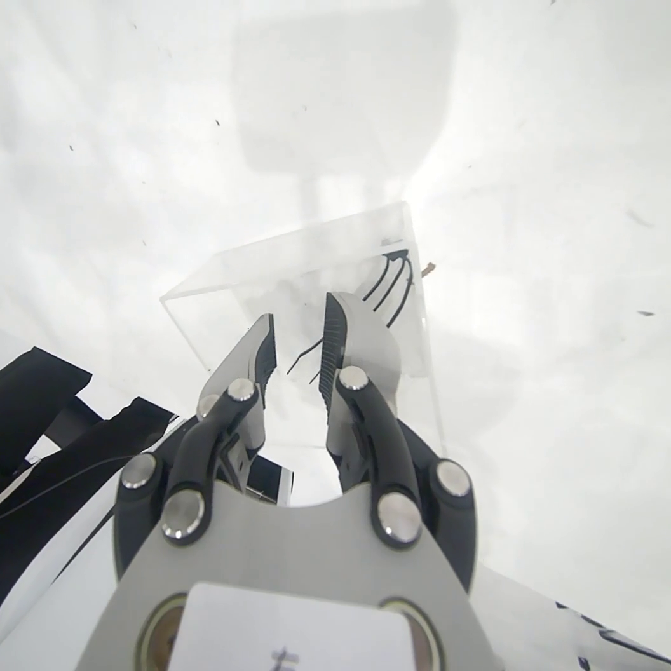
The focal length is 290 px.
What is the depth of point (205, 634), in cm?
4.4
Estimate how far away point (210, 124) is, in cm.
10.6
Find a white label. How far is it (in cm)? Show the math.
Pixel: (296, 635)
Opposite edges: (179, 627), (410, 627)
Size in the image = 410 - 179 = 231 px
Physical size ≈ 3.7 cm
Depth = focal length * physical size / size in the image = 290 * 3.7 / 231 = 4.6 cm
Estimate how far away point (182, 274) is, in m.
0.150
